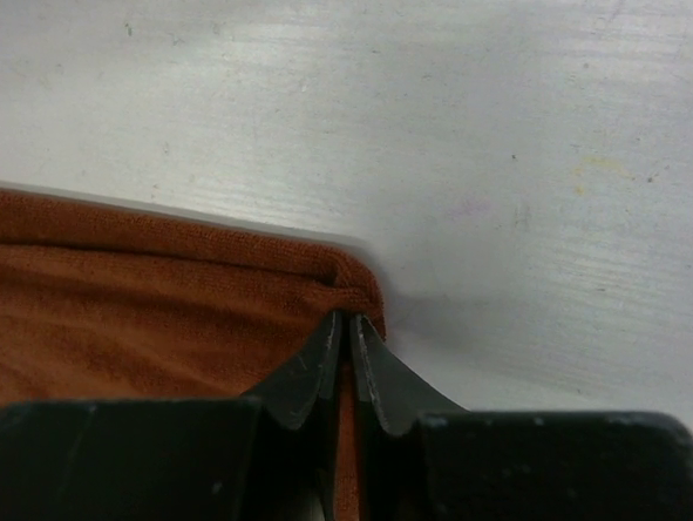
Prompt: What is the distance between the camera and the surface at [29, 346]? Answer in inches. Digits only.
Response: 7.7

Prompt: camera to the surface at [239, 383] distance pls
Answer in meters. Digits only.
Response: 0.174

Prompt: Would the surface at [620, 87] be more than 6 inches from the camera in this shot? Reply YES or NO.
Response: NO

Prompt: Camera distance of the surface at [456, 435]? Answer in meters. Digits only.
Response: 0.032

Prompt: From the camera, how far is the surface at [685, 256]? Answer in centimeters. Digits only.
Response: 12.6

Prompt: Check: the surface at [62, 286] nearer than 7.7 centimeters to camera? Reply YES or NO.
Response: NO

